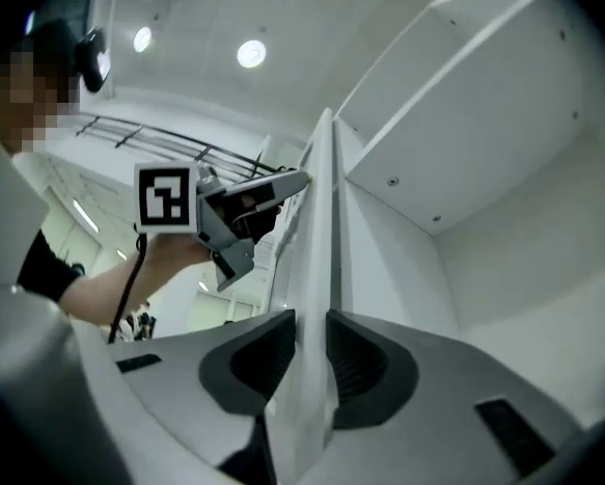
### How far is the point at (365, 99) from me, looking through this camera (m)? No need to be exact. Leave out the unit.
0.30

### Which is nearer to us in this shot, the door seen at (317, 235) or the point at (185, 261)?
door seen at (317, 235)

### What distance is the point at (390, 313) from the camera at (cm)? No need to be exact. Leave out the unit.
13

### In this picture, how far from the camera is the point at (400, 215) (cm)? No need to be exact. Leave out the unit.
22

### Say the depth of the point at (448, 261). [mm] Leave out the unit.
219

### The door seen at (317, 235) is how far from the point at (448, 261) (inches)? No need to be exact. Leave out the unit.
11

